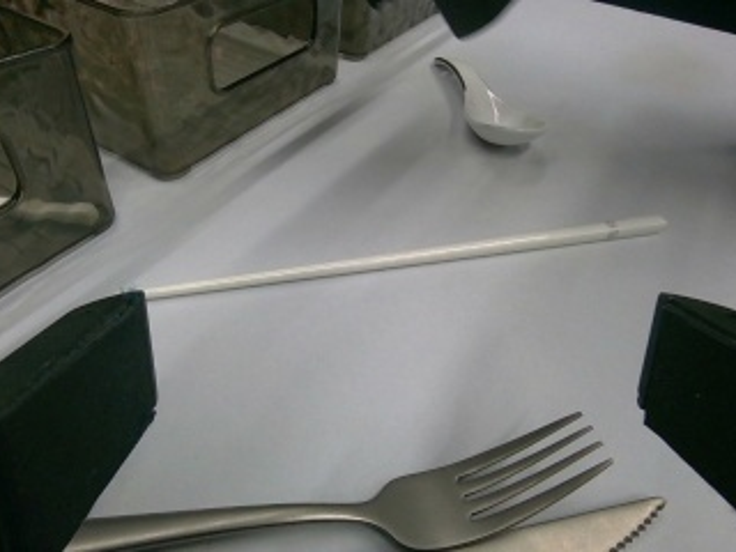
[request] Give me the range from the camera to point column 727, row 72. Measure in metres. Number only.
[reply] 0.407
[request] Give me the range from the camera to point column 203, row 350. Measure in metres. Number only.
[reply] 0.174
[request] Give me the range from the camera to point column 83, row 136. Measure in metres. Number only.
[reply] 0.181
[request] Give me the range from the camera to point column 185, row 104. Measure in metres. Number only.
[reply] 0.220
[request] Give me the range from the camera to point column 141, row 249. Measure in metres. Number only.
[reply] 0.204
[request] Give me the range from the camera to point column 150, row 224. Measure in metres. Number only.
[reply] 0.214
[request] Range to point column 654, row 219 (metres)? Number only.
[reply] 0.258
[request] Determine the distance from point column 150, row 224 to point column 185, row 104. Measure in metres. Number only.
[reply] 0.056
